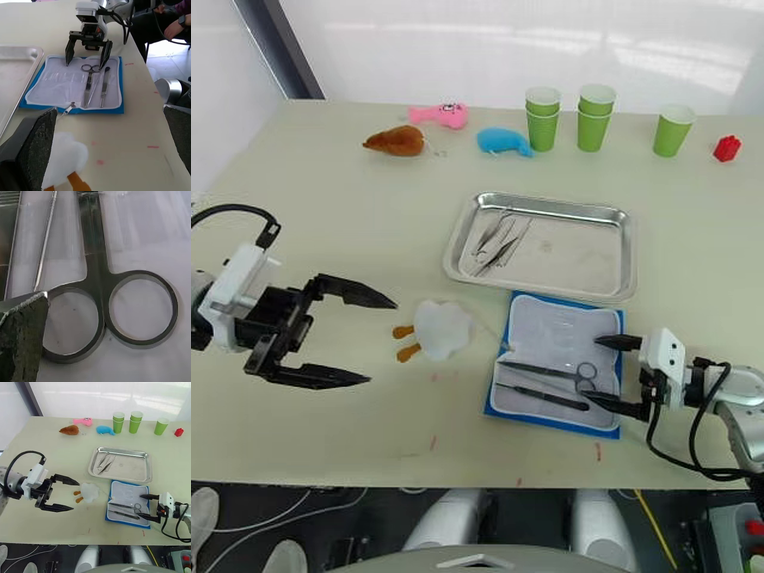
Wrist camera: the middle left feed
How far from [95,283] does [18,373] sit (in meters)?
0.046

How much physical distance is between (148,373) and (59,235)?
6.5 cm

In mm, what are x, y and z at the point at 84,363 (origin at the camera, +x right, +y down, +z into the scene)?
(-3, 23, 101)

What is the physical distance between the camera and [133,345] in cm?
10.0

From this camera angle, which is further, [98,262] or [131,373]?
[98,262]

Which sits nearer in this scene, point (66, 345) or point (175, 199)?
point (66, 345)

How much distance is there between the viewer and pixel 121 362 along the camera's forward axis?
0.326 feet

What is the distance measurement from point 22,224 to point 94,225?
0.099ft

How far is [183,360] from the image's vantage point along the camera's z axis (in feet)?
0.316

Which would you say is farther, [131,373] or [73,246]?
[73,246]

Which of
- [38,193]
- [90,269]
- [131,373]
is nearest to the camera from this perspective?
[131,373]

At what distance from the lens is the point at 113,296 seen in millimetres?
114

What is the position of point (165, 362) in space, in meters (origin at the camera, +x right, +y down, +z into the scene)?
(0.020, 0.022, 0.097)

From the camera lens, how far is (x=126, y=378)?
9.6 centimetres

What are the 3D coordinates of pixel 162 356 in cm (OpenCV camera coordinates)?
(2.0, 2.1, 9.8)

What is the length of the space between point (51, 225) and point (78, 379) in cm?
6.5

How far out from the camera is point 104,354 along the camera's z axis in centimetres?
10.2

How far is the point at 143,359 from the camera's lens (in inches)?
3.89

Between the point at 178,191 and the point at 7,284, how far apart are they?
0.250 feet

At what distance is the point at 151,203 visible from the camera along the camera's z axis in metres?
0.135

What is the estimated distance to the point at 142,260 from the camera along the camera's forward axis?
12.0 cm

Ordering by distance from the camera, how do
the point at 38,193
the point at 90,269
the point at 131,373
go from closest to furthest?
the point at 131,373, the point at 90,269, the point at 38,193
